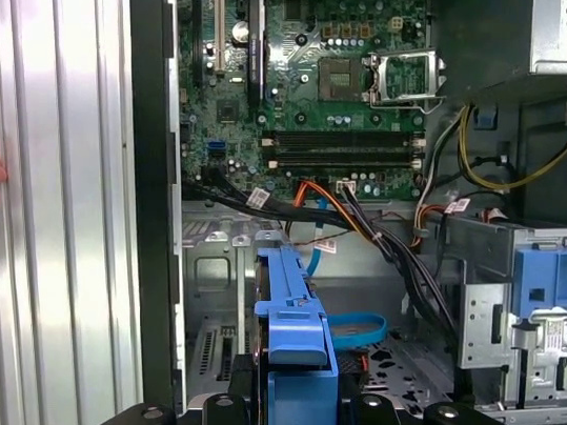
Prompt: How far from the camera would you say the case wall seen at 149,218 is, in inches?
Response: 10 inches

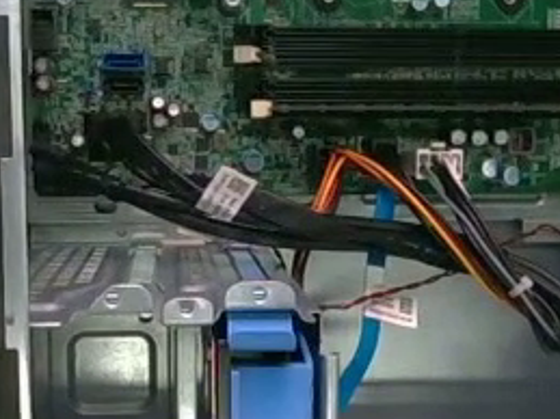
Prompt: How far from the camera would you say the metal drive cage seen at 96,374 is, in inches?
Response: 14 inches

